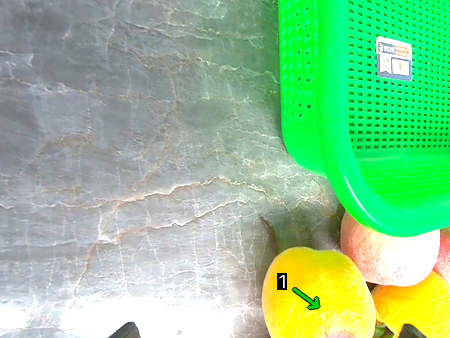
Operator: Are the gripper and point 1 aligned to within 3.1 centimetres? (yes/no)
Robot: no
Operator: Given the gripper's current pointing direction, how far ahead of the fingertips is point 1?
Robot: ~5.0 centimetres
